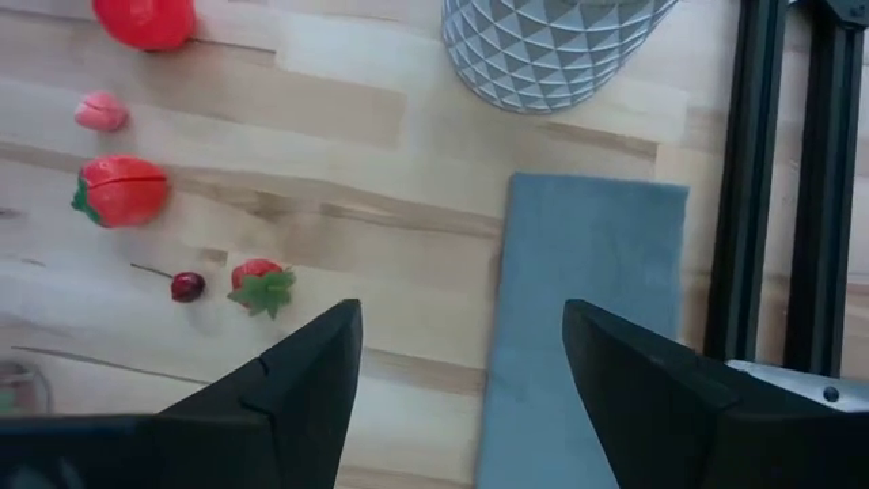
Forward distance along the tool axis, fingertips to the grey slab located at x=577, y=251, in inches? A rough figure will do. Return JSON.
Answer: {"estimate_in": 7}
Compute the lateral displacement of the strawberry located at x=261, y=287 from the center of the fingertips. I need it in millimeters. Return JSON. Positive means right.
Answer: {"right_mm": -113}
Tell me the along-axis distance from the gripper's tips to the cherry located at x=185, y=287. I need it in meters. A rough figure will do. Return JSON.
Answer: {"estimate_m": 0.15}
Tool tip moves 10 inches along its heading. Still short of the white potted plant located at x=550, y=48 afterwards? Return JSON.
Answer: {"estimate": false}
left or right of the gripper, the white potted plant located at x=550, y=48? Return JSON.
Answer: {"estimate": "right"}
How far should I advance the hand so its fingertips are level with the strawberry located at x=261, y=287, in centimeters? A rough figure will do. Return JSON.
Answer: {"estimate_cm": 14}
